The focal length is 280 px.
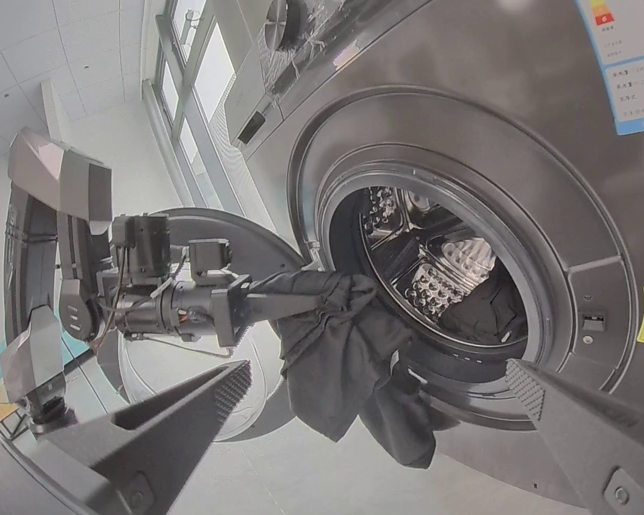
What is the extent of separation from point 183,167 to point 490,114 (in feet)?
13.172

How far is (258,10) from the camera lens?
0.771 meters

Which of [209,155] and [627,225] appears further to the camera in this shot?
[209,155]

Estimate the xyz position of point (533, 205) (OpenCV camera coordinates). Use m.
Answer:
(0.136, -0.032, 0.142)

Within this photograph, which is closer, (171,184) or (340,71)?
(340,71)

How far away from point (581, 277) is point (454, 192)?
113 millimetres

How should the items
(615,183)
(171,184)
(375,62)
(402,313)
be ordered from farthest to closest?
(171,184) > (402,313) > (375,62) > (615,183)

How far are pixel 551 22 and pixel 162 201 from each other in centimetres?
409.0

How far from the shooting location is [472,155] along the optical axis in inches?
6.29

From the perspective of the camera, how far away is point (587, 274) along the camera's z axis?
13.0cm

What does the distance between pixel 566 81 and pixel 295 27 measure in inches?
9.13

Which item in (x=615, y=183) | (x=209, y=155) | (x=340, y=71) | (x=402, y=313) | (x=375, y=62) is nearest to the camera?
(x=615, y=183)

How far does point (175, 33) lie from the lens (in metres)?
2.011

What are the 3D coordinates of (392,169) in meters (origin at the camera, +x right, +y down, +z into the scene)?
(0.060, -0.077, 0.226)

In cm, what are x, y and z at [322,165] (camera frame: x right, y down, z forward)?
(-0.2, -10.7, 31.0)

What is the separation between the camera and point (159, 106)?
318.0cm

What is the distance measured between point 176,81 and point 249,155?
263.4cm

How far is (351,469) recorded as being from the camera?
0.589m

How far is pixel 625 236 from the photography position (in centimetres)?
9.7

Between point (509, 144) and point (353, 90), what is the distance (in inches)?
5.40

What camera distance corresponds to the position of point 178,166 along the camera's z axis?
345.1 centimetres

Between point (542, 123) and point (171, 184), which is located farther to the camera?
point (171, 184)

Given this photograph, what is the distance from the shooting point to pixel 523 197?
0.478 feet
